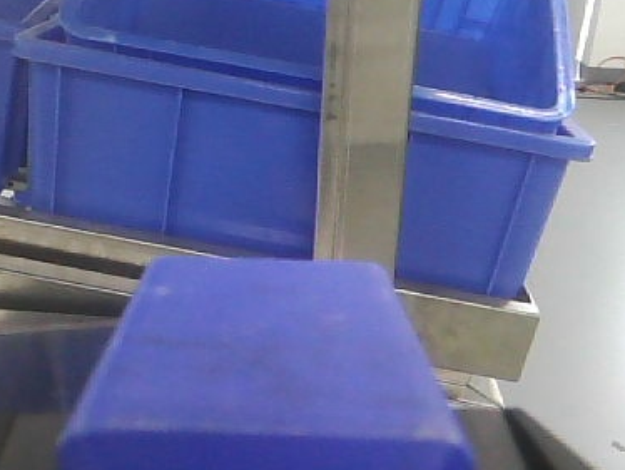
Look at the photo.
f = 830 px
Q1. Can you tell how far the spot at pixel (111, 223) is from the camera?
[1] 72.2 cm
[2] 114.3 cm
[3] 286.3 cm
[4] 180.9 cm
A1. 1

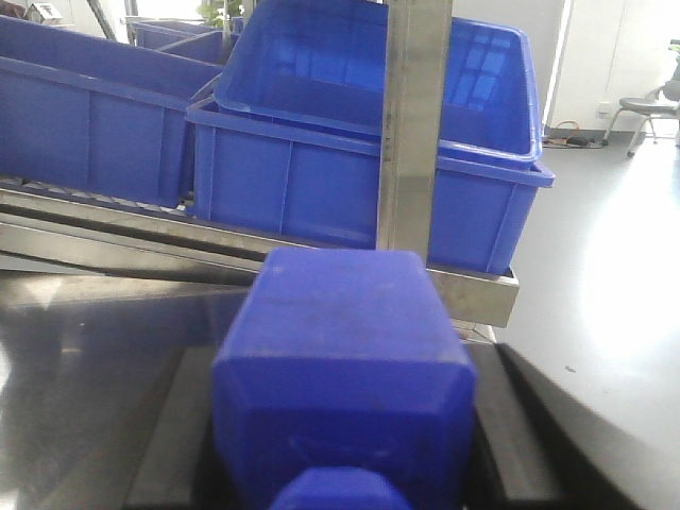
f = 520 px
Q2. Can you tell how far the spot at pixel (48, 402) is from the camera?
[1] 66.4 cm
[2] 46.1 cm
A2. 2

